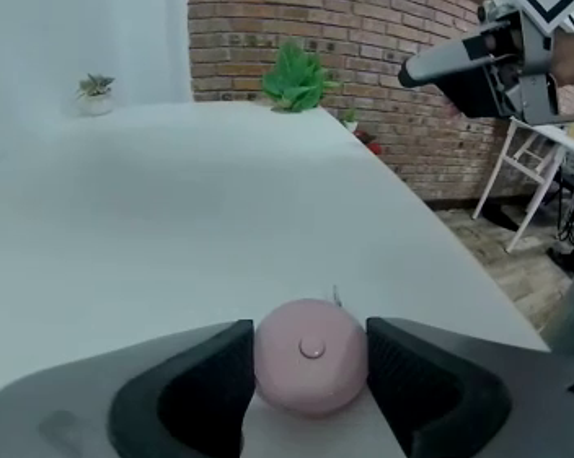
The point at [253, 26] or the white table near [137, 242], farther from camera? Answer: point at [253, 26]
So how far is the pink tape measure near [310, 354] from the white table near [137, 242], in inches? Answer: 5.5
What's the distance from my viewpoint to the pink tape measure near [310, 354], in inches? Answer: 3.5
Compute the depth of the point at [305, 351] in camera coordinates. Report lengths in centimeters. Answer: 8.9
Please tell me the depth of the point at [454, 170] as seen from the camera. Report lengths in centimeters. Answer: 135.7
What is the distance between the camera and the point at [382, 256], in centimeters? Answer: 16.2
